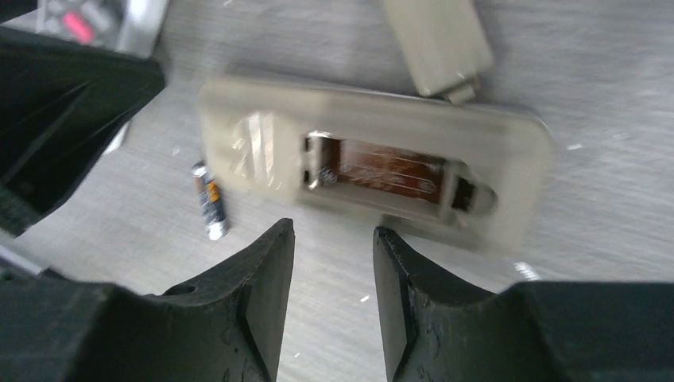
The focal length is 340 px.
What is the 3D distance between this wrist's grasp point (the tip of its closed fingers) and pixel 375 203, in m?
0.034

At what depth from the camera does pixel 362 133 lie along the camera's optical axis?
11.3 centimetres

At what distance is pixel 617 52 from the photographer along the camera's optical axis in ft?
0.310

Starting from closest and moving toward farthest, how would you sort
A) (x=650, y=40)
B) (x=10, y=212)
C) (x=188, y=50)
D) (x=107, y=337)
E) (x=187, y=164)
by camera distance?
(x=107, y=337) < (x=650, y=40) < (x=10, y=212) < (x=188, y=50) < (x=187, y=164)

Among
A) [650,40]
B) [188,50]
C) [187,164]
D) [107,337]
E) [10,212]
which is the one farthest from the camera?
[187,164]

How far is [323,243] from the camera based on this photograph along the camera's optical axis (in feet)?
0.555

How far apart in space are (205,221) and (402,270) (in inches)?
5.23

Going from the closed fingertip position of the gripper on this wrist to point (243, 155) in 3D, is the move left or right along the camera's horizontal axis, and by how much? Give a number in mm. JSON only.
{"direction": "left", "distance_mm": 35}

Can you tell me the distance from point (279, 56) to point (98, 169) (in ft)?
0.547

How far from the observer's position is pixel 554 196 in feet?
0.382

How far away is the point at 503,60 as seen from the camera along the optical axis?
0.106 meters

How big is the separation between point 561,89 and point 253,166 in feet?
0.359

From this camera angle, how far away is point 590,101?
10.2cm

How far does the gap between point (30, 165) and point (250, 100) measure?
0.081m

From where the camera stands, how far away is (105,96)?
0.134m

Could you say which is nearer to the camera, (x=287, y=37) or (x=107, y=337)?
(x=107, y=337)

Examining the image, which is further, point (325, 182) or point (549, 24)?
point (325, 182)

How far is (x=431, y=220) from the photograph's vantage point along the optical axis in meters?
0.118

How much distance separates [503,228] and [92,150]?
0.157 m

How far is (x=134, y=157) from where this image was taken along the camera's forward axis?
204 millimetres

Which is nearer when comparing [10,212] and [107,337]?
[107,337]

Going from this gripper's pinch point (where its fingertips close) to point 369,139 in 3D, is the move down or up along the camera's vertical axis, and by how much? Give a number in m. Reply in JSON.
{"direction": "up", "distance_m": 0.034}

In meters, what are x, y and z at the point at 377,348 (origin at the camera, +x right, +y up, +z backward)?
(0.021, -0.084, -0.184)

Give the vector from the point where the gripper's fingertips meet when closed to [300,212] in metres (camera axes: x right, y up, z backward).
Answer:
(-0.015, 0.007, -0.018)

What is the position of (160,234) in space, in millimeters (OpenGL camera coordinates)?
(-118, -28, -226)

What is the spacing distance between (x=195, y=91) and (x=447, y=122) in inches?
4.74

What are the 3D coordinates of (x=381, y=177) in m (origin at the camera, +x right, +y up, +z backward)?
(0.015, 0.005, -0.122)
